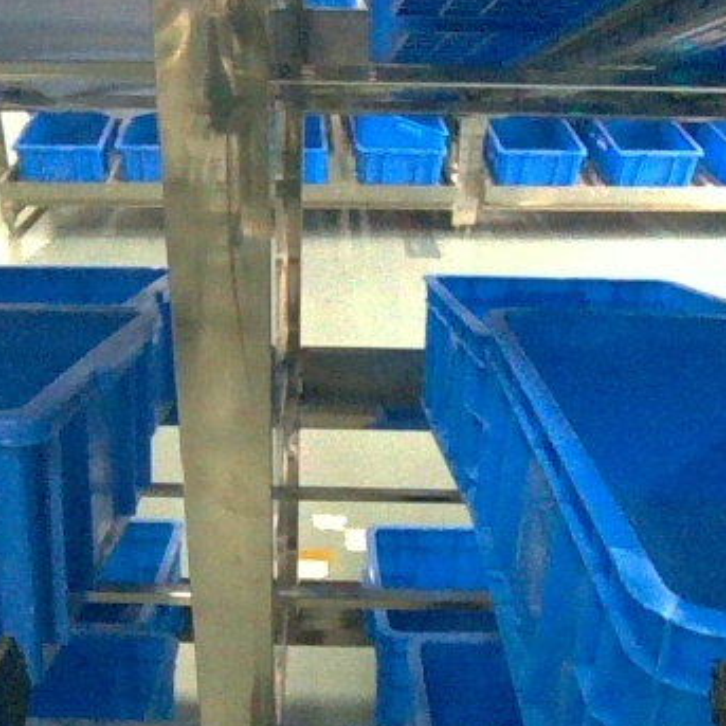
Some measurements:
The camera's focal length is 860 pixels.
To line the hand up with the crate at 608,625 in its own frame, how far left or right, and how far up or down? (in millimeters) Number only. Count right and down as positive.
(+112, +162)

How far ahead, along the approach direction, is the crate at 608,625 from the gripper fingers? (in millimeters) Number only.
182

